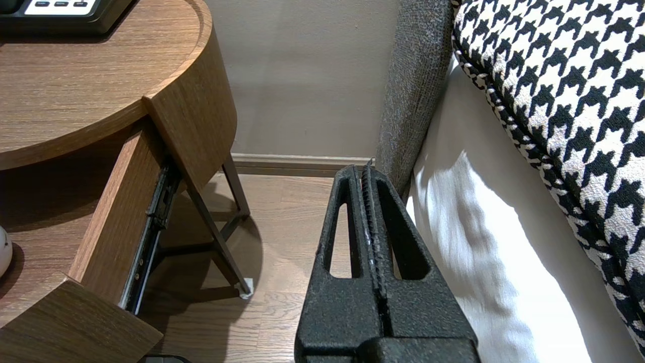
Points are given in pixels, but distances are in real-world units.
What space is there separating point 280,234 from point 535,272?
70.8 centimetres

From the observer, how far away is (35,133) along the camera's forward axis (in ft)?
0.913

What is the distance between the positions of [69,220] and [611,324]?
0.446m

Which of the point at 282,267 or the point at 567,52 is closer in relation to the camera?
the point at 567,52

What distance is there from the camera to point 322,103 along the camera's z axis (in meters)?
0.726

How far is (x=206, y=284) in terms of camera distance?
79.1cm

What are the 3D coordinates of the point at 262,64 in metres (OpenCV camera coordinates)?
(-0.127, -0.242, 0.664)

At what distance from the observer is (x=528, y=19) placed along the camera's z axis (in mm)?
218

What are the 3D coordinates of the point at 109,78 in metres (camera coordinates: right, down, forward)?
(-0.230, -0.112, 0.343)

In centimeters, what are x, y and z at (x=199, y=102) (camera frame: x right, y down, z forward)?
(-14.4, -9.3, 37.5)

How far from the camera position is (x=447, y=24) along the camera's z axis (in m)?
0.305

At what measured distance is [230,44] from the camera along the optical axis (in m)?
0.635

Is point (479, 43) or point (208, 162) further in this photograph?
point (208, 162)

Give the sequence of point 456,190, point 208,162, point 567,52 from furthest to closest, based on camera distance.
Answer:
1. point 208,162
2. point 456,190
3. point 567,52

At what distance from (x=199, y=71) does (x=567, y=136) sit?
351mm

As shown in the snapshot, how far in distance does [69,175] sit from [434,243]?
0.426 metres

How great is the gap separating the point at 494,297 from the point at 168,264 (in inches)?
31.18

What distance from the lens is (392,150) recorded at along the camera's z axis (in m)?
0.451

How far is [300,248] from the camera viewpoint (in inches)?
33.49

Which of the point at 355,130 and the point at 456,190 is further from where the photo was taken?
the point at 355,130

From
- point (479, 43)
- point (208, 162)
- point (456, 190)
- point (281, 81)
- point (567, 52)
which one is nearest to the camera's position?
point (567, 52)

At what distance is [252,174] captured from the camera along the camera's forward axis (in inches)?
39.79

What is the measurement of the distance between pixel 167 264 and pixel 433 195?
721mm
